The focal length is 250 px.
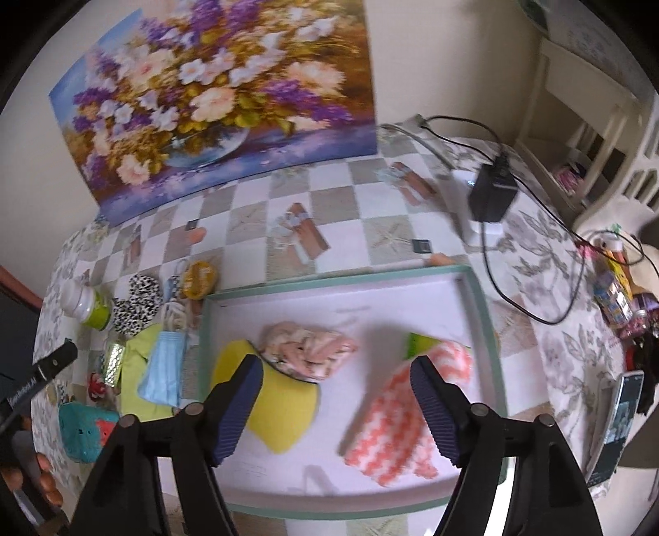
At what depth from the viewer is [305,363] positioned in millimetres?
220

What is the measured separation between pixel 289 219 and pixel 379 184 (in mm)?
140

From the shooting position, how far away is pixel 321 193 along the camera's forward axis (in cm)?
34.2

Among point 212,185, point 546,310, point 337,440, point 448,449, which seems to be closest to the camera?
point 448,449

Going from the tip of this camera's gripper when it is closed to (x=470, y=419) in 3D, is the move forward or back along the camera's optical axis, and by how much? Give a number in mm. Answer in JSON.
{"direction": "back", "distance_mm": 61}

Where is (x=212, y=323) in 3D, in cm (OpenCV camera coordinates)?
(-14.2, 3.9, 27.1)

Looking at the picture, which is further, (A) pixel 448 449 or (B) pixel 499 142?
(B) pixel 499 142

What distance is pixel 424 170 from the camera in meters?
0.348

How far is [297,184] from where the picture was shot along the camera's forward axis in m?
0.358

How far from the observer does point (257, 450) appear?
0.214 m

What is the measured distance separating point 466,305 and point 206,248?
0.345m

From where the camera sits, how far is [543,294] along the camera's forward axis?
249 millimetres

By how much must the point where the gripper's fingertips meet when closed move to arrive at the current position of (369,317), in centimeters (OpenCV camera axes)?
(3.5, -0.8, 13.1)

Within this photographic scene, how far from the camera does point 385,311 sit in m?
0.262

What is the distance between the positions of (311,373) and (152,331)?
24.2 cm

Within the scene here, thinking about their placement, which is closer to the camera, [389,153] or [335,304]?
[335,304]

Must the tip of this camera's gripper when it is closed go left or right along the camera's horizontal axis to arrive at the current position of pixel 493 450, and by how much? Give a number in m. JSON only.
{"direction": "right", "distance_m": 0.045}

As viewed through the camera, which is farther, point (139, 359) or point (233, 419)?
point (139, 359)

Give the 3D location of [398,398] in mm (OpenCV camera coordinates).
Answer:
(53, 90, 194)

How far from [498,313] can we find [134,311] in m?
0.472

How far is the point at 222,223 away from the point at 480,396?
0.403 meters

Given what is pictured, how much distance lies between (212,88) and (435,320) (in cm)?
44.2

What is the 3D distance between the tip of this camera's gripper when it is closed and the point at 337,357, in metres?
0.098

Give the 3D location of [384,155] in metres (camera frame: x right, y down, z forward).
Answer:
(0.084, -0.225, 0.373)

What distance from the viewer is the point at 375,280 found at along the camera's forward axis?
25.9 cm

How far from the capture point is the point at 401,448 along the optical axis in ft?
0.599

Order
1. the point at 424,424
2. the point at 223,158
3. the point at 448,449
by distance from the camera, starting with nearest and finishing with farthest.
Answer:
the point at 448,449
the point at 424,424
the point at 223,158
